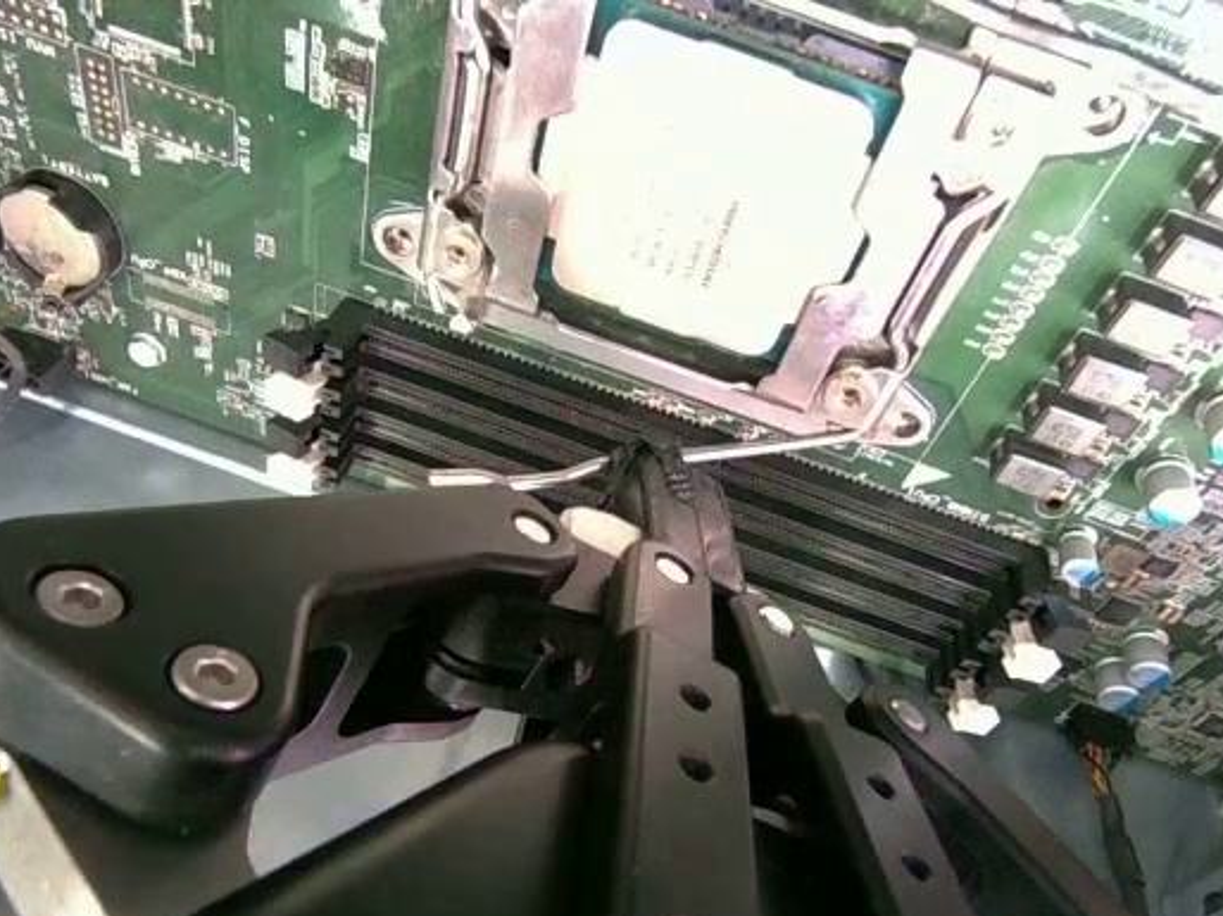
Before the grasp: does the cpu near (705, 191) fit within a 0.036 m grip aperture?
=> No.
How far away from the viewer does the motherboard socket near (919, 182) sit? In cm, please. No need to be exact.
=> About 13 cm.
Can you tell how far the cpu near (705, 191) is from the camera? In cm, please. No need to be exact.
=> About 14 cm.
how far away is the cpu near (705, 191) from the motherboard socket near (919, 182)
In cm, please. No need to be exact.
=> About 3 cm.
